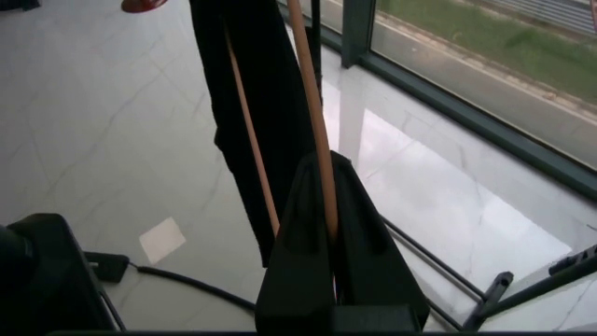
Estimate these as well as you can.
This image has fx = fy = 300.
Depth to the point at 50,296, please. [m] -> 0.33 m
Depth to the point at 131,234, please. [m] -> 1.25 m
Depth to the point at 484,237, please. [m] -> 1.10 m
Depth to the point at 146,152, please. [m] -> 1.50 m
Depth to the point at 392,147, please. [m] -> 1.37 m
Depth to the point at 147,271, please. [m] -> 1.15 m
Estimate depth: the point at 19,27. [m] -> 2.40 m
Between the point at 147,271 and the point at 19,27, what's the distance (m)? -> 2.58 m
